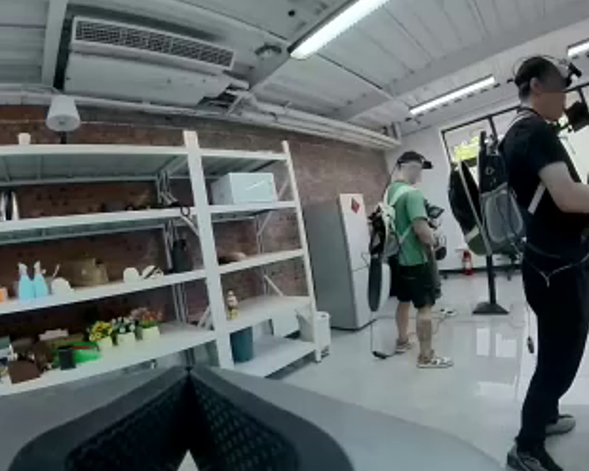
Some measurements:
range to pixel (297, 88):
327.3 centimeters.
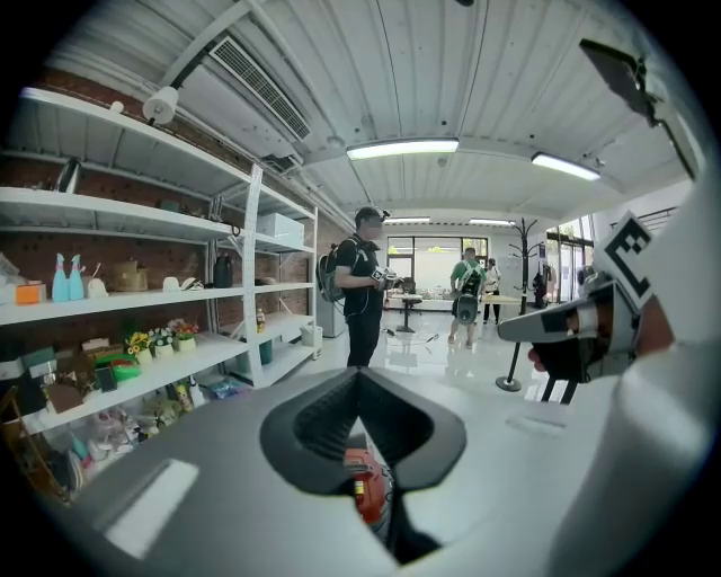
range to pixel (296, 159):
177.4 centimeters.
